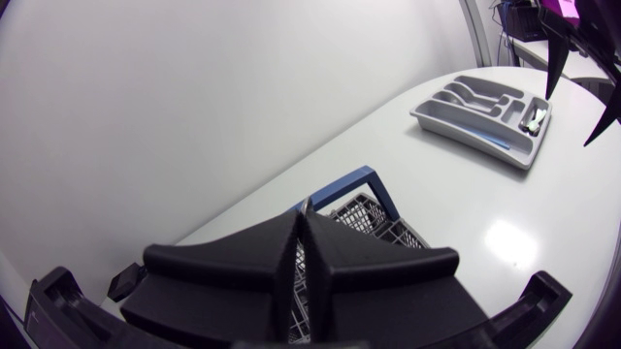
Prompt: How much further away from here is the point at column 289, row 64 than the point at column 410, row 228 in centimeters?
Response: 42.0

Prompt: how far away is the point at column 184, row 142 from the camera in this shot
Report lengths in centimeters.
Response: 62.0

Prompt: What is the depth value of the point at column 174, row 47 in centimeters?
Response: 51.1

